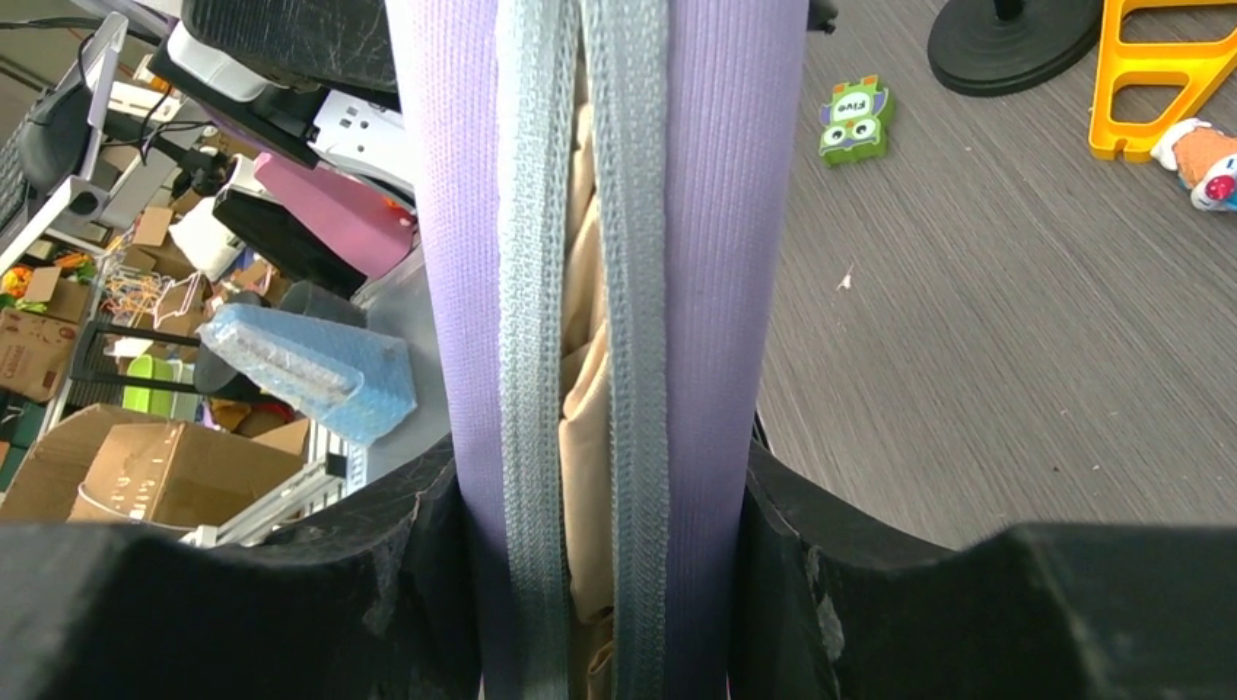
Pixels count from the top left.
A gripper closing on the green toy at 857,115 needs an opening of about 2.1 inches.
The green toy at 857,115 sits 19.6 inches from the camera.
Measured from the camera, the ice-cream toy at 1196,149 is 13.6 inches away.
